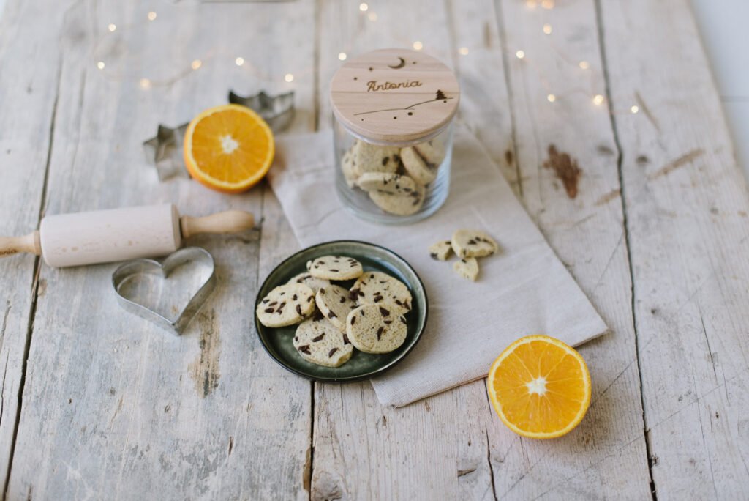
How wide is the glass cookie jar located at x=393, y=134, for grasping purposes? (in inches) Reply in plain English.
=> 3.9 inches or so.
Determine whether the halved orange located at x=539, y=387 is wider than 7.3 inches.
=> no
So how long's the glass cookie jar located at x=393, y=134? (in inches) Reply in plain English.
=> I'd guess 5.7 inches.
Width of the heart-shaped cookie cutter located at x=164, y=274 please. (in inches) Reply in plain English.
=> About 3.3 inches.
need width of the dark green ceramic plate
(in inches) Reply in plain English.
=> Best guess: 5.4 inches.
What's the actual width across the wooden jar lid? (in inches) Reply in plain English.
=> Around 4.2 inches across.
